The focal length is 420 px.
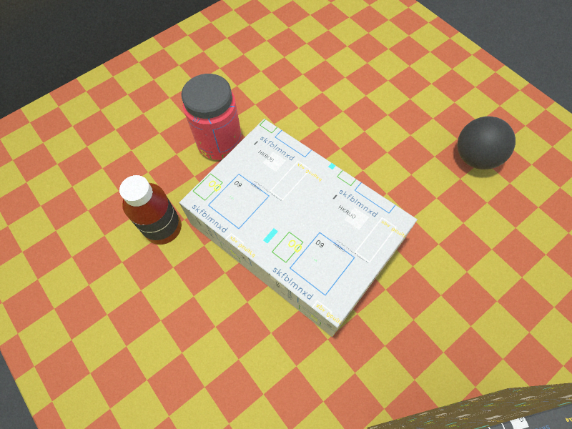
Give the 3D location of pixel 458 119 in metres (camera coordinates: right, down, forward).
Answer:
(0.243, -0.133, 0.585)

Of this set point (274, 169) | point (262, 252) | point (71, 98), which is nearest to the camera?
point (262, 252)

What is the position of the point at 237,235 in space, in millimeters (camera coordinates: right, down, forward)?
(-53, 23, 450)

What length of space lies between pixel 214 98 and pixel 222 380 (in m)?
0.313

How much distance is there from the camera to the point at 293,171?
48.2cm

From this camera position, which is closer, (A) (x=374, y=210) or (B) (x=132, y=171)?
(A) (x=374, y=210)

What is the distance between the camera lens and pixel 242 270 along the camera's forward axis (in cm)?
49.8

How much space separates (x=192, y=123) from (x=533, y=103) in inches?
18.87

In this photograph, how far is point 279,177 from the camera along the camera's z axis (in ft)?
1.572

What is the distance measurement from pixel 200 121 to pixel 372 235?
0.237 m

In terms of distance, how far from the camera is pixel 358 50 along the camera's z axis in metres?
0.643

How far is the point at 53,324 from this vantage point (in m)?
0.474

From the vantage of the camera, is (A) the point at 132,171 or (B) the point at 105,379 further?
(A) the point at 132,171

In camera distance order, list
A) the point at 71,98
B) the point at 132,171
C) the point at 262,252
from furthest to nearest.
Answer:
the point at 71,98 > the point at 132,171 > the point at 262,252

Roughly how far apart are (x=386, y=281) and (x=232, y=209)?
0.198 m

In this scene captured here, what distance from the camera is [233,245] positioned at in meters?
0.446

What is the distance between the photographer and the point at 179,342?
1.523 ft

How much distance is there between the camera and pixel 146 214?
44.4 cm

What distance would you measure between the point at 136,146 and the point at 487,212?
473mm

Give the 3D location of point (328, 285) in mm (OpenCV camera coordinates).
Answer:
(43, 73, 425)

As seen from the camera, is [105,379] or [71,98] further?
[71,98]

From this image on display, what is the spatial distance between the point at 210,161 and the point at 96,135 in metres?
0.169

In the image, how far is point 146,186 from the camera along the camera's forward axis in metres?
0.430
